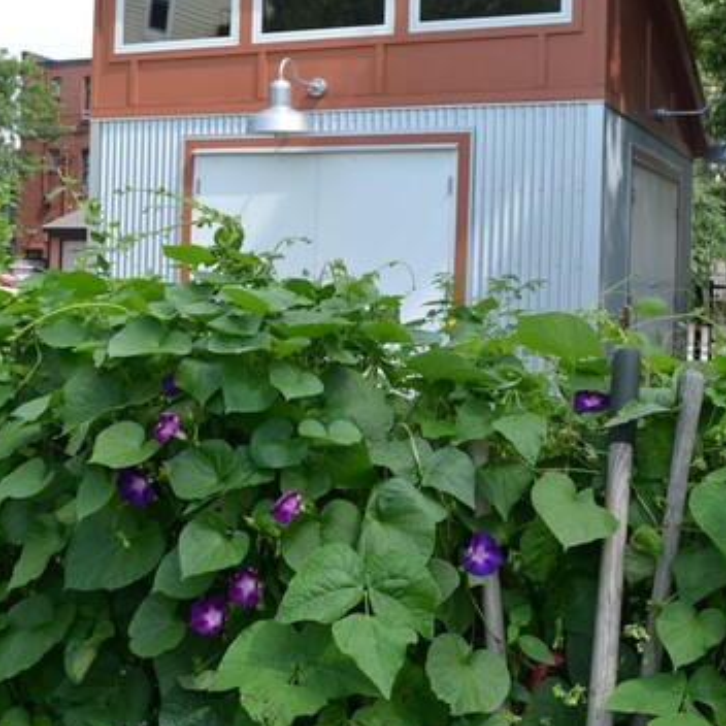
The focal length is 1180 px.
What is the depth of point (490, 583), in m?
1.813
